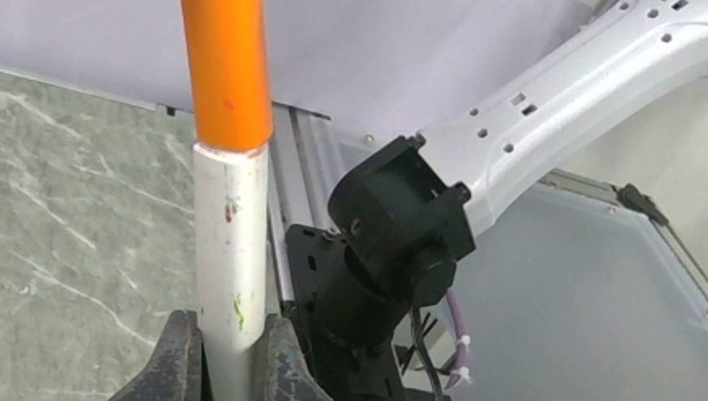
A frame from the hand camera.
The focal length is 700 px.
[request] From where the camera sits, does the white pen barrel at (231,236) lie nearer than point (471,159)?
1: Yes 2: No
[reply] 1
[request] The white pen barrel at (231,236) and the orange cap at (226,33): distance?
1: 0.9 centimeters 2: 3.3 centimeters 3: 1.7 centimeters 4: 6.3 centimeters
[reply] 2
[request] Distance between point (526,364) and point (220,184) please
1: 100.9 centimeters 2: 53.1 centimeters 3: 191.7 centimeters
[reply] 2
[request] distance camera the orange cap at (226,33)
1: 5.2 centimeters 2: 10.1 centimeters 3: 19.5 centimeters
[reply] 2
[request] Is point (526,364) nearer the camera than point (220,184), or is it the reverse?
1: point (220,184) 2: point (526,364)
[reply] 1
